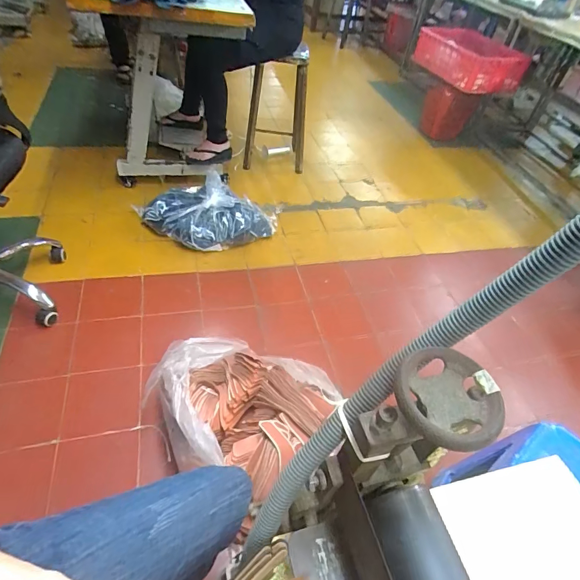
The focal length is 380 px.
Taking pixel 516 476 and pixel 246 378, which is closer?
pixel 516 476

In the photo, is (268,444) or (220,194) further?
(220,194)

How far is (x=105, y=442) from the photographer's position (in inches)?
39.21

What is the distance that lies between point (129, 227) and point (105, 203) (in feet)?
0.550

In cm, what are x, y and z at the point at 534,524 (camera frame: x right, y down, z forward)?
(34.2, 32.9, 53.3)

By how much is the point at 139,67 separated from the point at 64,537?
4.907 feet

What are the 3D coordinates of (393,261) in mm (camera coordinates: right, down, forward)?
(406, -110, 1493)

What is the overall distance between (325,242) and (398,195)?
53.9 centimetres

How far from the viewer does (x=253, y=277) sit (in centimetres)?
143.4

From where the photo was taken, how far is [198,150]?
1623mm

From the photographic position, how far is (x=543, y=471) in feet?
1.948

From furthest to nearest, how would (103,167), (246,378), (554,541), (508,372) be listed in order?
(103,167)
(508,372)
(246,378)
(554,541)

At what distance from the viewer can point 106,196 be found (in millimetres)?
1593

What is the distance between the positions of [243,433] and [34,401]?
0.655m

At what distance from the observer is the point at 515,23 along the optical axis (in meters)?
1.821

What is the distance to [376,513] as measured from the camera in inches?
14.41

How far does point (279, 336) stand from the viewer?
4.378ft

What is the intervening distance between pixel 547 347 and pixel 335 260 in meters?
0.803

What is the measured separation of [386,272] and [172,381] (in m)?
0.915

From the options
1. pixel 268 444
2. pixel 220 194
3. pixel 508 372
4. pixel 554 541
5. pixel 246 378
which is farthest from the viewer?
pixel 220 194

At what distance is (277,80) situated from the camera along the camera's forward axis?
208.4cm

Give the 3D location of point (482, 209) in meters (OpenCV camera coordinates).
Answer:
(0.988, -0.413, 1.948)

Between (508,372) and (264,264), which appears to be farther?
(264,264)
